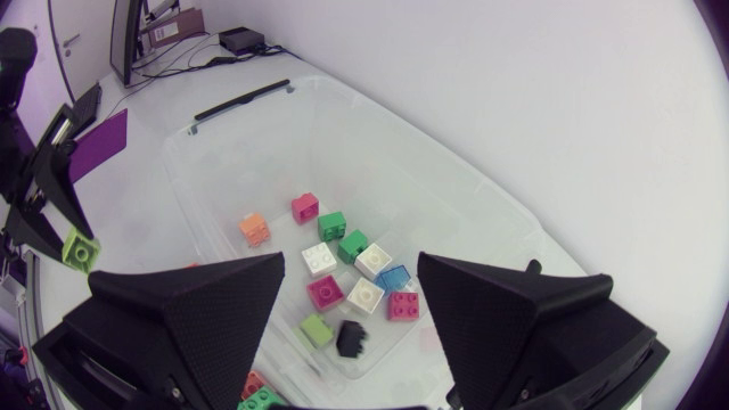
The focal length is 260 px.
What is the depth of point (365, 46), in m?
0.525
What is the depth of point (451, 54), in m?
0.388
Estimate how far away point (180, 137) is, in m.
0.192
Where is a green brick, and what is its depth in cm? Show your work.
Position in the image: (353, 244)
Endpoints: (340, 258), (363, 235)
Apparent span = sqrt((363 - 340)**2 + (258 - 235)**2) = 33 px
Real span ~ 4.0 cm
Distance = focal length * real span / apparent span = 260 * 4.0 / 33 = 31.5 cm
